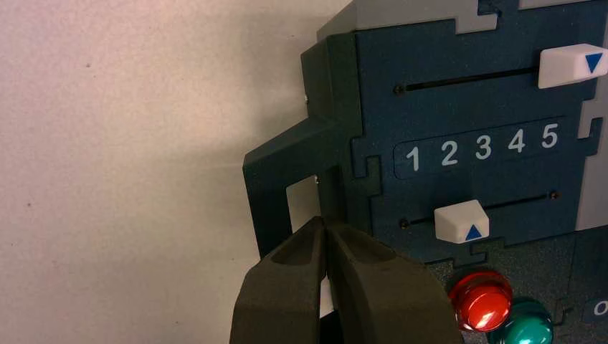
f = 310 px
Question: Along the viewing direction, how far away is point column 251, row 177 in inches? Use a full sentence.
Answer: The distance between the lens and point column 251, row 177 is 4.5 inches.

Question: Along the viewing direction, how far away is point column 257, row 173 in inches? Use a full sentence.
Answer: The distance between the lens and point column 257, row 173 is 4.5 inches.

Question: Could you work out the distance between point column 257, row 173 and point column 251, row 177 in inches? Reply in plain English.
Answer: Straight-line distance, point column 257, row 173 to point column 251, row 177: 0.1 inches.

